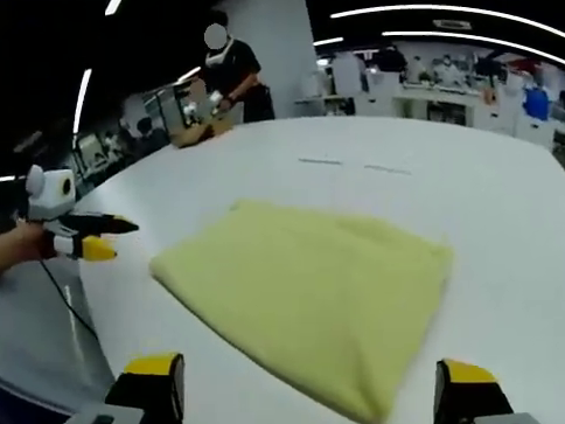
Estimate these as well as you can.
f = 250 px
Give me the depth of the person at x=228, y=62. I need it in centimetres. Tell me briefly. The distance between the lens and the person at x=228, y=62 is 147.3 centimetres.
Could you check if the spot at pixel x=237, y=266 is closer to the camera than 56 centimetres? Yes.
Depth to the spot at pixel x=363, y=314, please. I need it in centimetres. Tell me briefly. From where the picture was taken, the spot at pixel x=363, y=314 is about 20.3 centimetres away.
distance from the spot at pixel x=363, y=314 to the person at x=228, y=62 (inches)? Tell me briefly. The Euclidean distance from the spot at pixel x=363, y=314 to the person at x=228, y=62 measures 69.8 inches.
